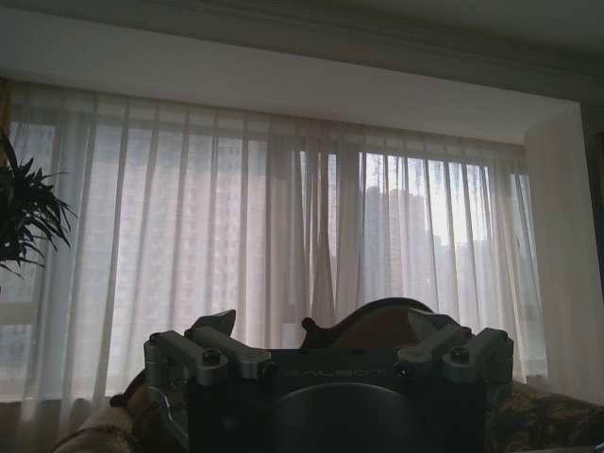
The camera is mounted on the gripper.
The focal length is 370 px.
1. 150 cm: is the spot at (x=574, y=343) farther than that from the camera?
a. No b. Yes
b.
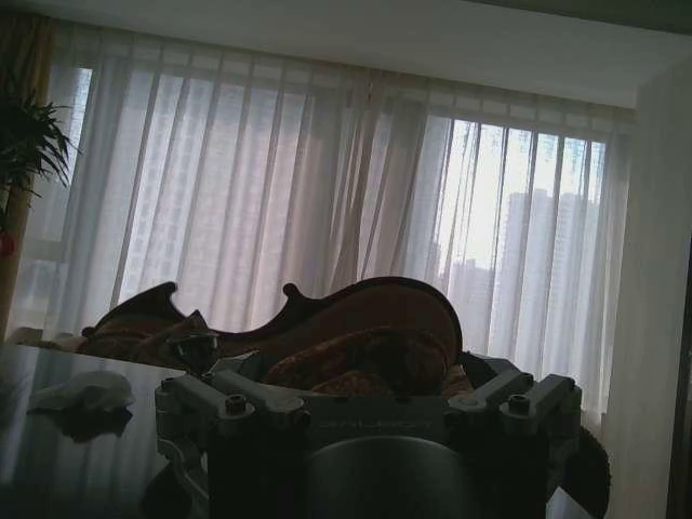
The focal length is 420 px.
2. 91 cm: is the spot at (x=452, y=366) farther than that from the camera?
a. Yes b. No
a.
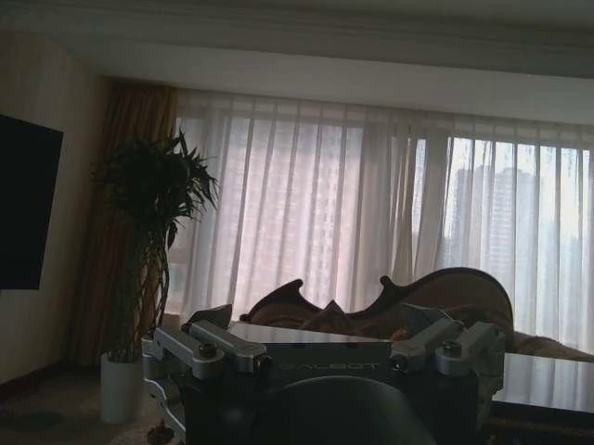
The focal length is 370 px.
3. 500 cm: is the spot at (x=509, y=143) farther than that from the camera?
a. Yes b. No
b.
